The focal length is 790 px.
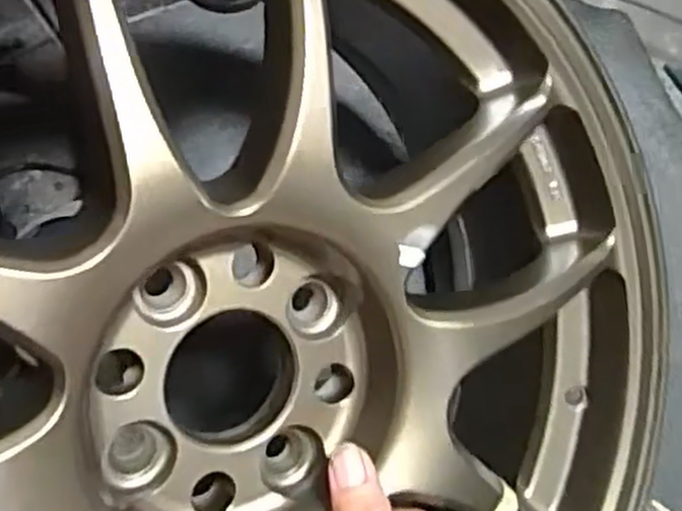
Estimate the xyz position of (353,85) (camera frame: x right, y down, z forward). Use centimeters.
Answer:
(1.1, -14.4, 64.0)

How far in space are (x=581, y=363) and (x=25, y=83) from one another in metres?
0.68

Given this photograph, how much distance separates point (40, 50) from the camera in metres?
0.73

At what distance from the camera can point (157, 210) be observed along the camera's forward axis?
1.049ft

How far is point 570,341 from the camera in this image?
0.45 m

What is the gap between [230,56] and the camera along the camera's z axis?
2.230 ft

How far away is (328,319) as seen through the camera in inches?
14.95

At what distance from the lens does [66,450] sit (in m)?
0.31

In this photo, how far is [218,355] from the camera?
627 mm

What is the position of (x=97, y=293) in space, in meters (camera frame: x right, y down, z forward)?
(-0.096, 0.013, 0.319)

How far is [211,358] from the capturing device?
2.055ft

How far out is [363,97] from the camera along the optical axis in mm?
643

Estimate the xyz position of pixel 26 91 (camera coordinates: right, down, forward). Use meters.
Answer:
(-0.343, -0.184, 0.861)
